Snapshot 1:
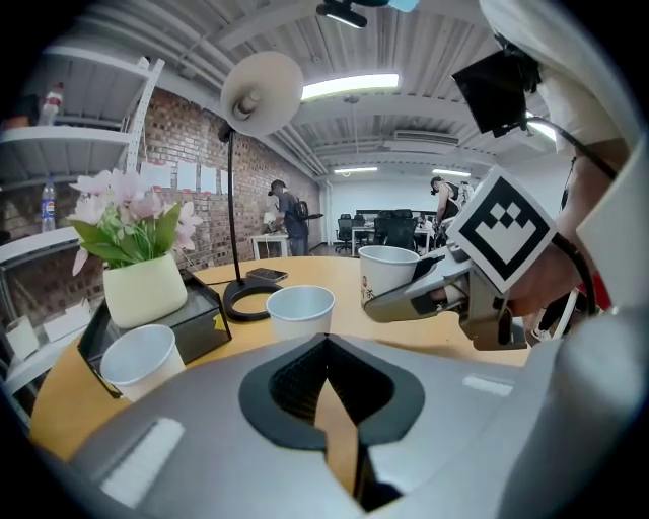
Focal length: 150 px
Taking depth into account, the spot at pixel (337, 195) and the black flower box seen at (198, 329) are 16.8 ft apart.
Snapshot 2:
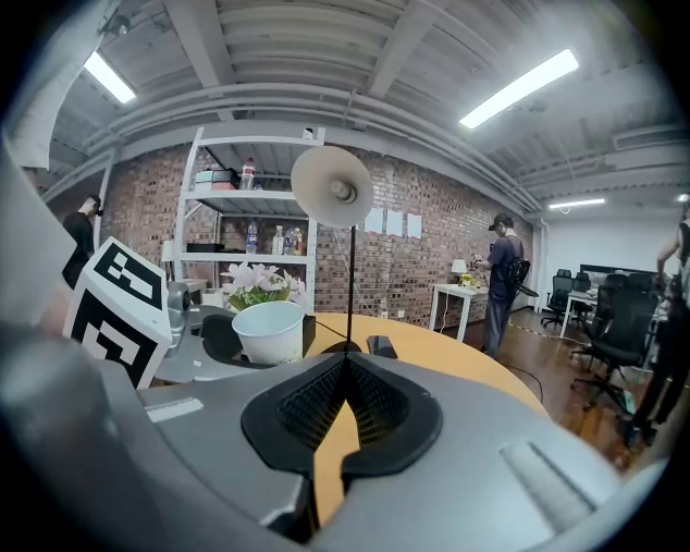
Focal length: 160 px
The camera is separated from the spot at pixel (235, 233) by 4.6 ft.
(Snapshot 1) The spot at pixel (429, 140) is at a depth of 7.2 ft.
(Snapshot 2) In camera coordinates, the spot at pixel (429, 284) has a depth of 6.6 ft.
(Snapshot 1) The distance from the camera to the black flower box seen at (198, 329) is 0.5 ft.
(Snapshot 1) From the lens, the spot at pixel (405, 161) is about 12.6 ft away.
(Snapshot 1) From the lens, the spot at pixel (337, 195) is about 15.6 ft away.
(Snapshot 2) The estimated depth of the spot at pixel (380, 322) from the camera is 2.4 ft.
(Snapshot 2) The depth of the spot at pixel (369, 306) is 6.0 ft.
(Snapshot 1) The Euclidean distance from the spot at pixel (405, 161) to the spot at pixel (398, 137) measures 6.3 ft.
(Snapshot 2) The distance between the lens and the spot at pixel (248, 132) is 4.3 ft.
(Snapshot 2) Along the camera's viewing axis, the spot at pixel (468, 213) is 6.8 ft out.
